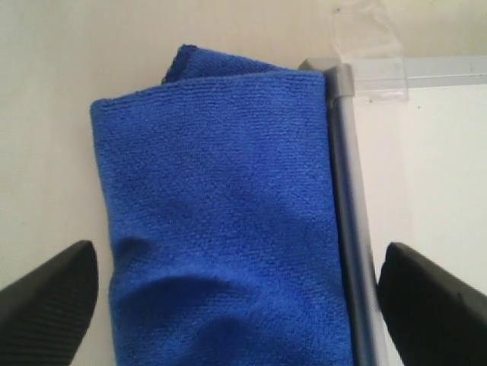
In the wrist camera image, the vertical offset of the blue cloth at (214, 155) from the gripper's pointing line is 35 millimetres up.
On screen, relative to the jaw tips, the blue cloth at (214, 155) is higher.
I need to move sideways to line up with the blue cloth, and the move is 8 millimetres left.
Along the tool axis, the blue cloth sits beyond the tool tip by 8 millimetres.
